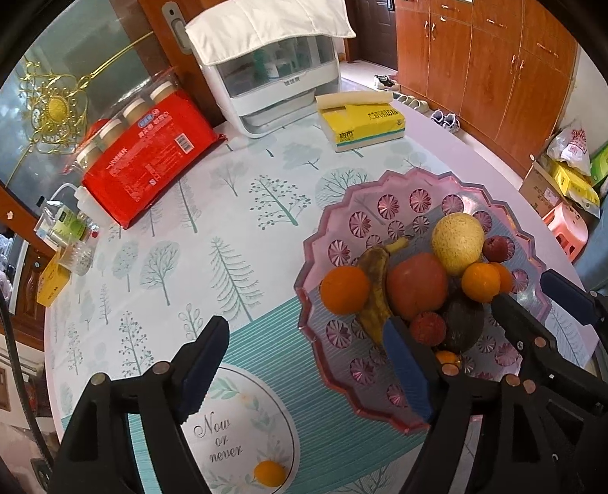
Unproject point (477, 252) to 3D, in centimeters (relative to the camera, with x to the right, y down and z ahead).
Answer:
(16.8, 0.4, 19.0)

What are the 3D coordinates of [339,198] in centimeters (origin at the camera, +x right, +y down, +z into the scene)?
(5.1, -7.0, 34.2)

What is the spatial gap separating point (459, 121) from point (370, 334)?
1.956 meters

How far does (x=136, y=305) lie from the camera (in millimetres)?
323

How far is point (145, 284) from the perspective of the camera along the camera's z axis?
0.340 meters

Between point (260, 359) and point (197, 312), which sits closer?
point (260, 359)

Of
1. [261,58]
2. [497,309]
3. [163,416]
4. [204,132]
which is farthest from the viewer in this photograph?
[204,132]

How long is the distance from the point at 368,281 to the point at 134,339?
359 mm

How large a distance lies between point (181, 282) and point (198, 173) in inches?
9.59

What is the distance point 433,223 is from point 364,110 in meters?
0.228

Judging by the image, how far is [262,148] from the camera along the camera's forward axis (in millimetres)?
441

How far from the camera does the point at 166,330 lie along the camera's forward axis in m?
0.292

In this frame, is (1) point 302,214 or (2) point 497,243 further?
(1) point 302,214

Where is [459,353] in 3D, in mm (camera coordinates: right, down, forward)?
(150, 100, 179)

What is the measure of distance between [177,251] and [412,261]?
1.122ft

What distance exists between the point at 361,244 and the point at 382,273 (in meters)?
0.047

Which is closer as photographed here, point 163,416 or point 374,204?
point 163,416

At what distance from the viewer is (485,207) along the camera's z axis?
0.746 ft

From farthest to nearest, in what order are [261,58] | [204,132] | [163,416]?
[204,132] > [261,58] > [163,416]

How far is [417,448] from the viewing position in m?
0.167

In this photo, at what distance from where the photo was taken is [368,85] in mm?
1951

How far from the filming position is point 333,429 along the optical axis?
20.0 cm

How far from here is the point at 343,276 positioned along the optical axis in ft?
0.661
